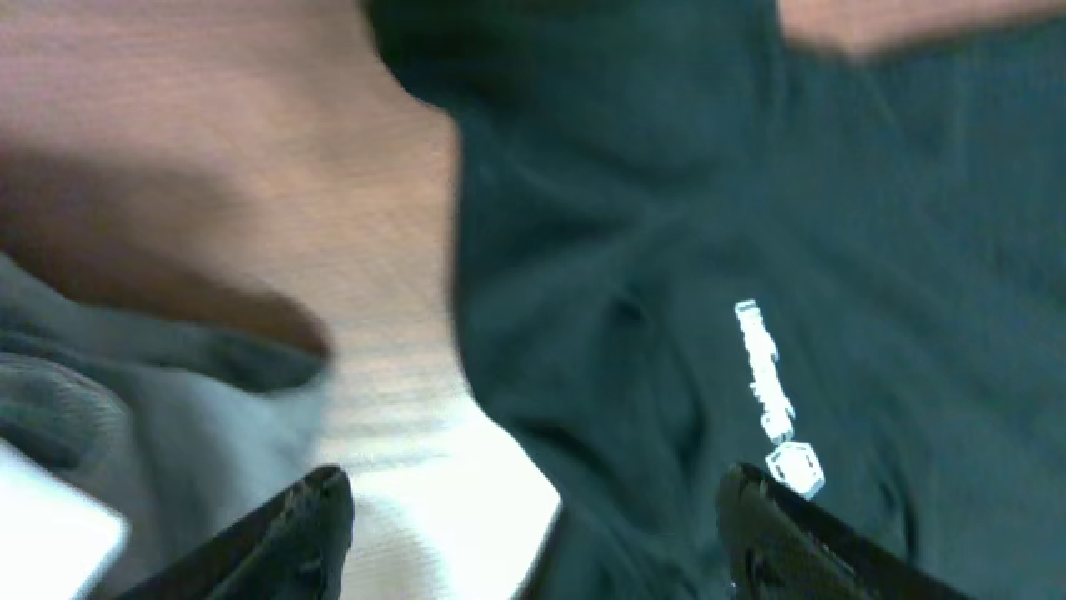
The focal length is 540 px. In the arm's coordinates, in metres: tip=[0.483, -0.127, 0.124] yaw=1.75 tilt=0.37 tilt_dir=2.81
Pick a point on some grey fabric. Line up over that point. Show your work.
Grey fabric: pixel (164, 409)
Where the gripper would land: (476, 340)
Gap right in the image ≈ -0.099 m
Gap up in the image ≈ -0.009 m
Image right, in the arm's axes = (cos(yaw), sin(yaw)) = (cos(1.75), sin(1.75)) = (-0.178, 0.984)
Image up, in the arm's axes = (-sin(yaw), cos(yaw)) = (-0.984, -0.178)
Move = gap right × image right + gap up × image up = -0.099 × (-0.178, 0.984) + (-0.009) × (-0.984, -0.178) = (0.026, -0.096) m
Target = tip + move = (0.483, -0.127) + (0.026, -0.096) = (0.509, -0.223) m
Distance to move = √(0.026² + (-0.096)²) = 0.099 m
Lined up to begin with (within 0.02 m)? 0.099 ≥ 0.02, so no
